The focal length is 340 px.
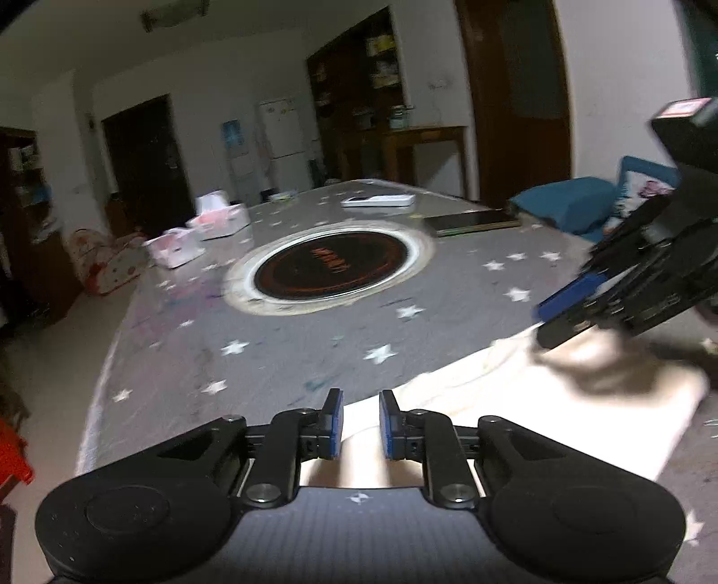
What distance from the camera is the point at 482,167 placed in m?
2.26

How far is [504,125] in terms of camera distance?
205.8 centimetres

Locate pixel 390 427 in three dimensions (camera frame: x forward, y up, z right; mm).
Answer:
(107, -37, 10)

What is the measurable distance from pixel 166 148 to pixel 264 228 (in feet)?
14.27

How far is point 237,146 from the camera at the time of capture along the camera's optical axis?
4.03 meters

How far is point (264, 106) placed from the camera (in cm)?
364.8

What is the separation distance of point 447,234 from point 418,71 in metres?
2.76

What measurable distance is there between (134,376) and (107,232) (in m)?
4.00

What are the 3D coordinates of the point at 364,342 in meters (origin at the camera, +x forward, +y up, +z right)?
(0.305, -0.024, 0.004)

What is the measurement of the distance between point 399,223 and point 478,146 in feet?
6.89

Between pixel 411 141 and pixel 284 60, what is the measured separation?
3.28m

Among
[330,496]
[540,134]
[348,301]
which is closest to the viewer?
[330,496]

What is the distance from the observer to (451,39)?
1.84 meters

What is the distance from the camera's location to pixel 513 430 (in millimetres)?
84

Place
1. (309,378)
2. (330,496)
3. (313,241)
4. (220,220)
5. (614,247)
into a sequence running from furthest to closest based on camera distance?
(220,220) > (313,241) > (309,378) > (614,247) > (330,496)

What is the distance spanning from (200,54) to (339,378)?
520.1 centimetres

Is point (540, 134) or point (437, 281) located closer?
point (437, 281)

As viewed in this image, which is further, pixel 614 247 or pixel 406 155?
pixel 406 155

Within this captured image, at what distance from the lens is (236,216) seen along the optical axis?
28.42 inches

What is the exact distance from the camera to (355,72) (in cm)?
316.1

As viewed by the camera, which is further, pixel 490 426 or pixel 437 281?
pixel 437 281

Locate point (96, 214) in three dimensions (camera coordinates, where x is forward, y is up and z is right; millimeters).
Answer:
(2848, 1186, -3086)

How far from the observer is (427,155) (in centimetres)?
279.2
